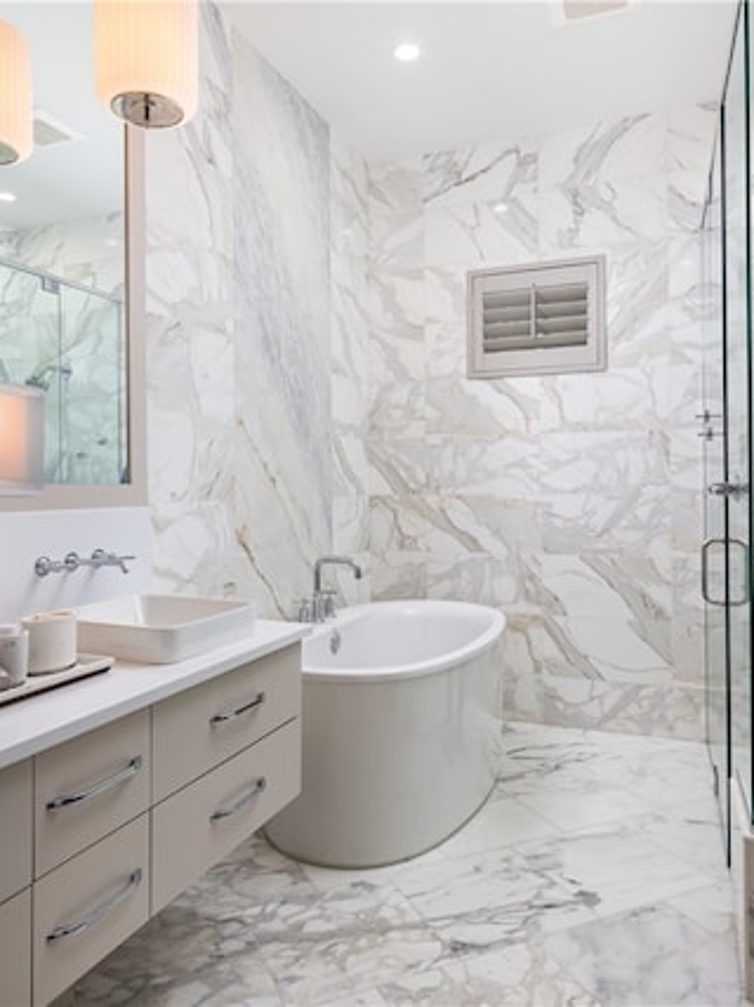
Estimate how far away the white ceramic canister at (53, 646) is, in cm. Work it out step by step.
Edge pixels: (49, 611), (49, 674)
Real size ≈ 12.0 cm
Apparent size = 674 - 611 = 63 px
Focal length ≈ 720 px
Distance from the camera = focal length · real size / apparent size = 720 · 12.0 / 63 = 137.1 cm
